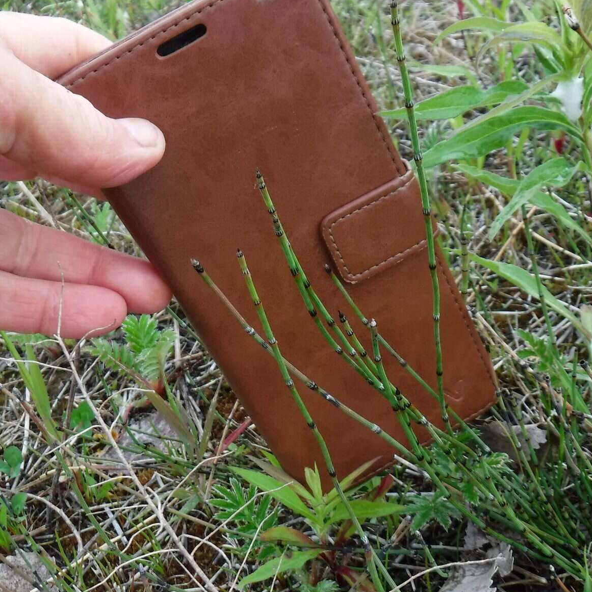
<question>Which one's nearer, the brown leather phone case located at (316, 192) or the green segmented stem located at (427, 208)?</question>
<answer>The green segmented stem</answer>
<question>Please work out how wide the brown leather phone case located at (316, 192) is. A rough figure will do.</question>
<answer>About 9 cm</answer>
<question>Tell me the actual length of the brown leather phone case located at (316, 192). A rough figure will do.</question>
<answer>About 16 cm</answer>
